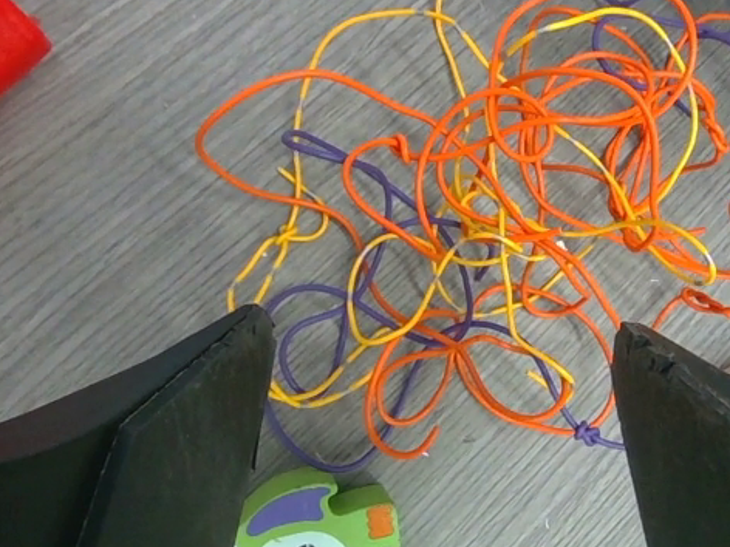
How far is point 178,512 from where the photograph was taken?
0.10 m

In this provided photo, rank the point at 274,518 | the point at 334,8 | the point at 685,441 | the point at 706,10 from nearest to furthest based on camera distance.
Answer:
the point at 685,441 → the point at 274,518 → the point at 334,8 → the point at 706,10

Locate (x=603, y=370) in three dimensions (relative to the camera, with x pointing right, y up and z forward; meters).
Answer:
(0.082, -0.033, 0.222)

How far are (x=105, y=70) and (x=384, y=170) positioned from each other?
0.275ft

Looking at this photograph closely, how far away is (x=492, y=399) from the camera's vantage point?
0.688 feet

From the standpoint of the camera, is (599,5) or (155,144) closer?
(155,144)

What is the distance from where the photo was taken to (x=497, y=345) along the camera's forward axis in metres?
0.21

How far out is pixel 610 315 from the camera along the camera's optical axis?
20.7cm

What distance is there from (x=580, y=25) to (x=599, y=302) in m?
0.10

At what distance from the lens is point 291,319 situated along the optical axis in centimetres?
20.5

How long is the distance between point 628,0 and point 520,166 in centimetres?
7.3

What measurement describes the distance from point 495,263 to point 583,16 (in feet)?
0.29

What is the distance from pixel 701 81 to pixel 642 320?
91 millimetres

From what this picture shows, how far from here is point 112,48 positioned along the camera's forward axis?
7.77 inches

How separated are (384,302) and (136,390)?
11.5cm

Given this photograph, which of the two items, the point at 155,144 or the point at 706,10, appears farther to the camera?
the point at 706,10

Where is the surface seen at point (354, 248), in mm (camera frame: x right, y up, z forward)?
(-2, 8, 208)

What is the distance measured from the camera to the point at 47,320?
0.639 ft

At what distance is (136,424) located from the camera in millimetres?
90

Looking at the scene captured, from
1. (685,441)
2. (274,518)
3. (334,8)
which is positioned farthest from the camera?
(334,8)

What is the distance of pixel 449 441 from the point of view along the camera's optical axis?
213mm

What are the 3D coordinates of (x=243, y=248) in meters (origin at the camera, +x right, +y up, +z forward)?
(-0.035, 0.008, 0.203)

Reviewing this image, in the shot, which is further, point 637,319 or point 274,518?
point 637,319
